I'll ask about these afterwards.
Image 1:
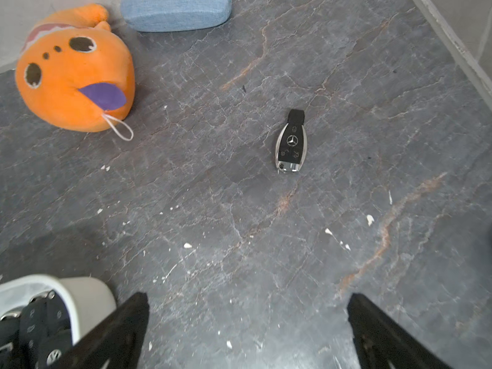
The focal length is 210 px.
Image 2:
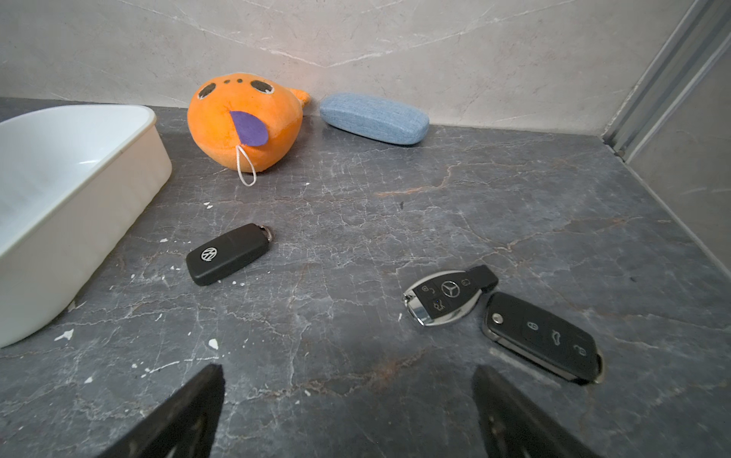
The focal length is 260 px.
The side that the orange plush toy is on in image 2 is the left.
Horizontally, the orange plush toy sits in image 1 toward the left.
